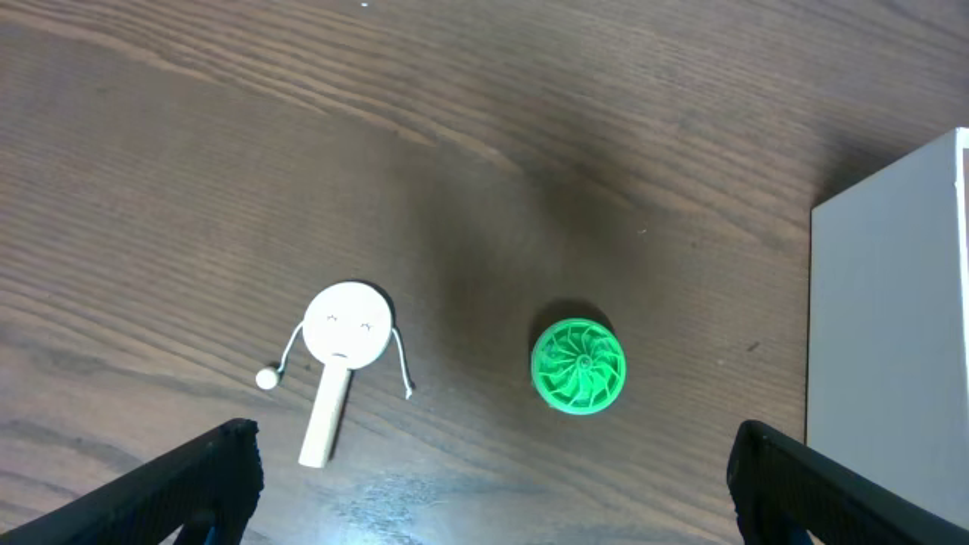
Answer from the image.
### To help someone find the green ribbed disc, should I tell them to look right of the white rattle in the image?
yes

### To tap the green ribbed disc on the edge nearest to the gripper, which edge should the gripper aim for, right or left as seen by the camera?
left

### A stop to keep the white rattle from being dragged toward the gripper should go on which side of the white rattle, right or left, in the camera's view?
right

